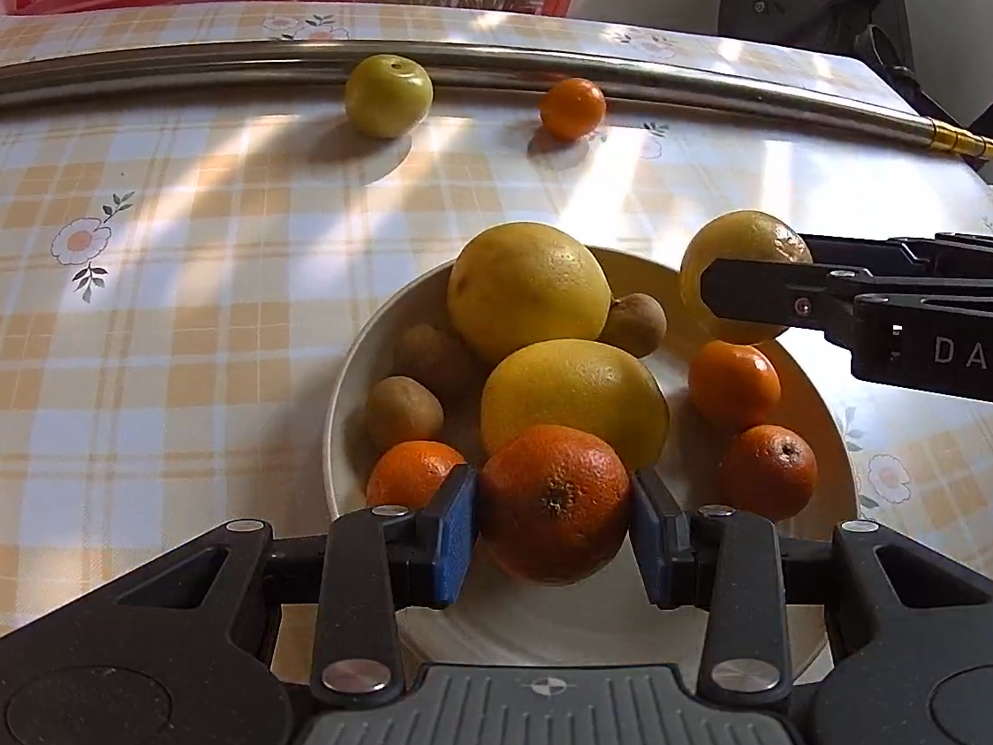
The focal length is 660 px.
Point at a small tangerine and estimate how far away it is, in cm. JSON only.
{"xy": [572, 110], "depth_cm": 36.0}
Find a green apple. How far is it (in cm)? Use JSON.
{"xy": [389, 95], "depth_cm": 31.5}
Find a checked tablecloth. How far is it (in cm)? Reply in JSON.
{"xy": [78, 346], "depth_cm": 21.4}
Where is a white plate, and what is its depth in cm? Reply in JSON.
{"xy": [347, 382], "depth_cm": 21.0}
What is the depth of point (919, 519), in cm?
26.2
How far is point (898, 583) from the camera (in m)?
0.08
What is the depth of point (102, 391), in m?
0.21
